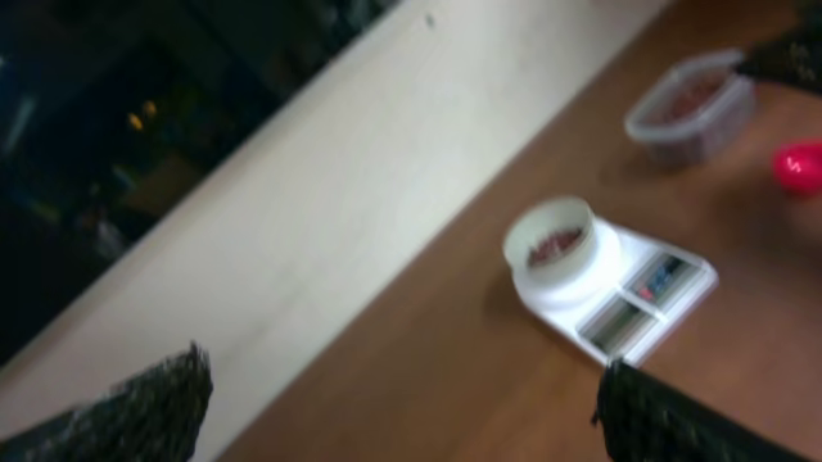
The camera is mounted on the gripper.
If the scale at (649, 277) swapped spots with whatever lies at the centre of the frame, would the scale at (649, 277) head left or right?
Left.
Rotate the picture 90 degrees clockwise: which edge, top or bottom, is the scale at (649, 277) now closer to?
Bottom.
